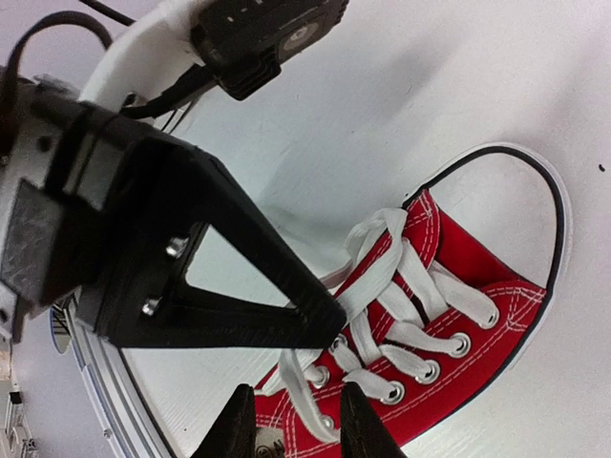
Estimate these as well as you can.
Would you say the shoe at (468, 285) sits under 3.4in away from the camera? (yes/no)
no

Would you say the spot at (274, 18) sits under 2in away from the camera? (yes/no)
no

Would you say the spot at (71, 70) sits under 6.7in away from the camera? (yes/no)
no

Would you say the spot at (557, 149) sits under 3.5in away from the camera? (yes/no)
no

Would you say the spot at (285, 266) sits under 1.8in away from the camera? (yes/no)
no

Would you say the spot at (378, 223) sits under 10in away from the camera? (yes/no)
yes

